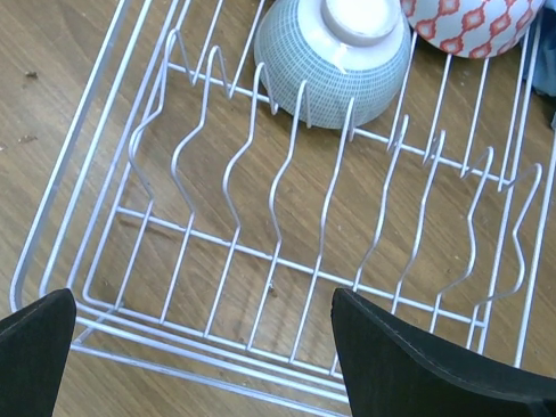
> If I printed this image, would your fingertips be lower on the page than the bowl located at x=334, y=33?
Yes
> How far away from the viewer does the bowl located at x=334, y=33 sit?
Approximately 0.275 metres
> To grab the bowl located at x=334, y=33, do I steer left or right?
Right
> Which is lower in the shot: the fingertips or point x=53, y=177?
The fingertips
